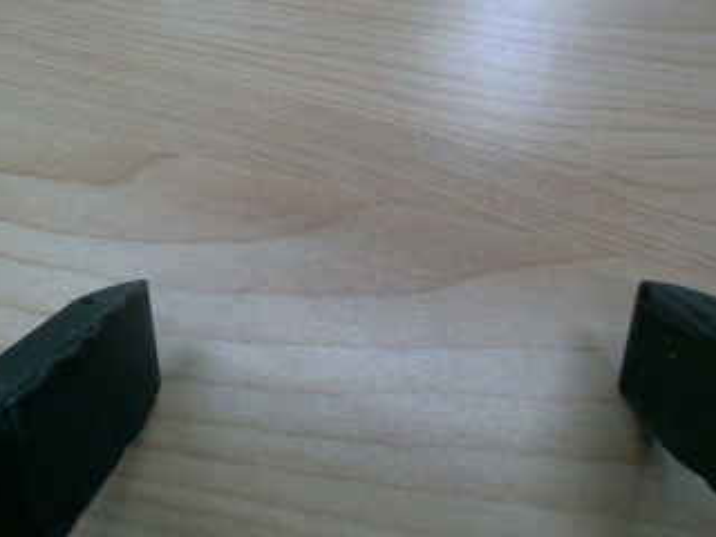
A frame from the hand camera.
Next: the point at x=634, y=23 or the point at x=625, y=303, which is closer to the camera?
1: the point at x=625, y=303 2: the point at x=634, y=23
1
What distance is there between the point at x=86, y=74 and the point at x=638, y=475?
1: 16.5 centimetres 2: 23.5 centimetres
1
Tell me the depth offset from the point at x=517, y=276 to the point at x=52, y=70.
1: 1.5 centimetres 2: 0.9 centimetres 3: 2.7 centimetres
3
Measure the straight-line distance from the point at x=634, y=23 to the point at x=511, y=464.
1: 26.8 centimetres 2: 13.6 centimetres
2
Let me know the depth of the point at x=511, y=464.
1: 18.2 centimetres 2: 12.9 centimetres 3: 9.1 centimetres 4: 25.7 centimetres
3
